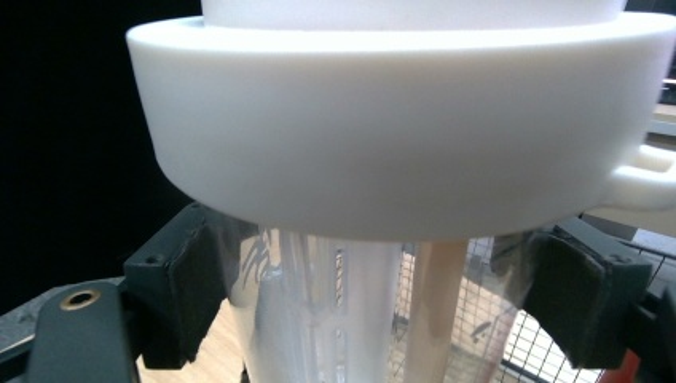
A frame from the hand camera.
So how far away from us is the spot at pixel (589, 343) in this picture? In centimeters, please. 6.9 cm
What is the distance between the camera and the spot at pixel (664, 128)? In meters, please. 1.137 m
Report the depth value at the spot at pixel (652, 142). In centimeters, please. 117.7 cm
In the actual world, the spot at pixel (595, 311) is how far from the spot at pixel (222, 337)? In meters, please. 0.355 m
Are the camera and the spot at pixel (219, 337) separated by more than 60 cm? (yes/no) no
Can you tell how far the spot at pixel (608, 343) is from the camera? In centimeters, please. 6.8 cm
